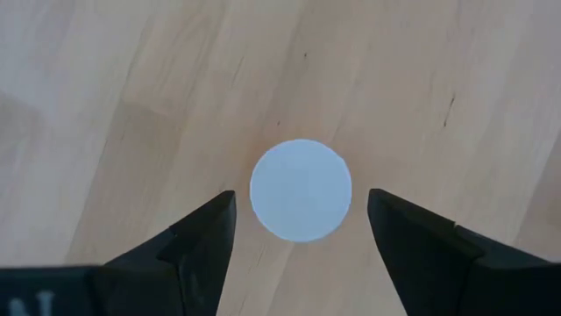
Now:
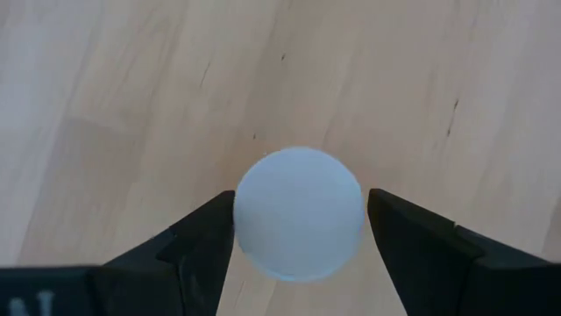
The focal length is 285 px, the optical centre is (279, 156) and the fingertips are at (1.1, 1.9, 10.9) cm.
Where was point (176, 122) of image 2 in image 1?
[212, 113]
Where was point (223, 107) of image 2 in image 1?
[251, 101]
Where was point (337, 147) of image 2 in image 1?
[346, 138]
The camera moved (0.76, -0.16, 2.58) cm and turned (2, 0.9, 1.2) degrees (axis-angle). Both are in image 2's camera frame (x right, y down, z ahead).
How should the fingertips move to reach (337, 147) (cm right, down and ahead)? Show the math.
Match in image 1: (346, 138)
Lens distortion: small
With the camera's turn undone = (346, 138) rotated by (-2, -0.9, -1.2) degrees = (341, 147)
Parallax in x = 341 − 337 = 4 px, too small to triangulate
Estimated depth ≈ 14.6 cm
Right of the camera = (x − centre x) × depth / focal length = (337 − 279) × 14.6 / 285 = 3.0 cm
Down from the camera = (y − centre y) × depth / focal length = (147 − 156) × 14.6 / 285 = -0.5 cm
From the fingertips = (right, down, depth) − fingertips = (3.0, -0.5, 14.6) − (1.1, 1.9, 10.9) = (1.9, -2.4, 3.7) cm
Would the fingertips close on that exact spot? no
